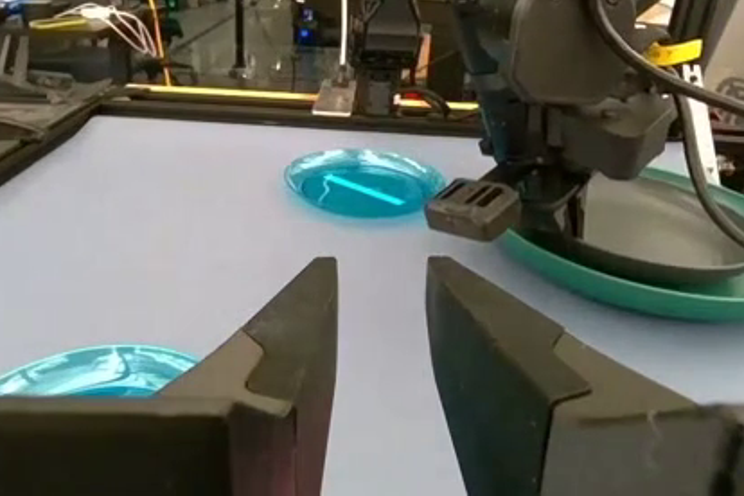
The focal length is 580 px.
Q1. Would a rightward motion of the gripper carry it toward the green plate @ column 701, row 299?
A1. yep

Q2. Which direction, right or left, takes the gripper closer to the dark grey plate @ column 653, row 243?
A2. right

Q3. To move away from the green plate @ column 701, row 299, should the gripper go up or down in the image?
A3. up

